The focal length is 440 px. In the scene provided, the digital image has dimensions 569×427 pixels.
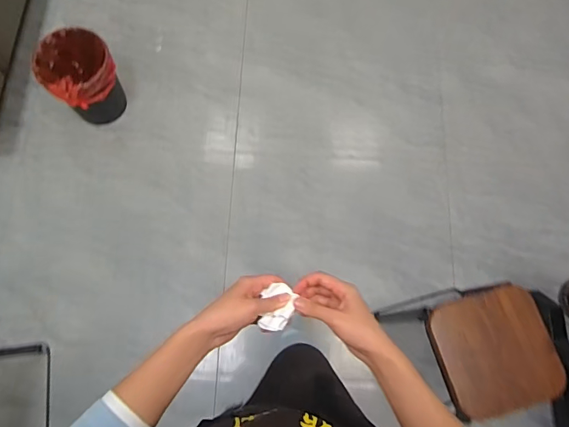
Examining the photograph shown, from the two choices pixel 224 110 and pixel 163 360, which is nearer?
pixel 163 360

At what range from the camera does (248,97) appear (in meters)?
1.674

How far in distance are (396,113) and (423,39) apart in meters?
0.396

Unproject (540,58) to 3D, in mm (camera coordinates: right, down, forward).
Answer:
(979, -590, 1689)

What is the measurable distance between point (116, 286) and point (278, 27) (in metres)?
1.218

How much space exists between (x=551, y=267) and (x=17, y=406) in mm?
1857

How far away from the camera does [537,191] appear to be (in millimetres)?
1599

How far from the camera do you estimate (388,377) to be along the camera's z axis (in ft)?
1.557

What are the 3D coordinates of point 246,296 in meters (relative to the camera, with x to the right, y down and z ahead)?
(-0.045, 0.099, 0.513)

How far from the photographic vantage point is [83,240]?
1508 millimetres

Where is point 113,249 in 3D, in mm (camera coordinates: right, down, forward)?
(-602, 128, 1524)

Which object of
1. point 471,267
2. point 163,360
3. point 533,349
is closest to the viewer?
point 163,360

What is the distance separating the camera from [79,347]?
1.431 meters

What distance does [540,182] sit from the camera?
5.250 feet

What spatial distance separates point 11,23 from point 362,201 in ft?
4.724

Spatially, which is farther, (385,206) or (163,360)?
(385,206)

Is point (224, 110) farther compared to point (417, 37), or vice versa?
point (417, 37)

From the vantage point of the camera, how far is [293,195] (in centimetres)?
161.5

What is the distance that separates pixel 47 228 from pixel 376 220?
3.904 ft

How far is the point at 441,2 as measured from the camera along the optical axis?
6.123 ft

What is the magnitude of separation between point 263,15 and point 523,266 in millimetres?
1385

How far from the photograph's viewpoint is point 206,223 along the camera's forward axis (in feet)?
5.086

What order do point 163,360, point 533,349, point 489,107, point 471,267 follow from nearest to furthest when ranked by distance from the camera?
point 163,360
point 533,349
point 471,267
point 489,107
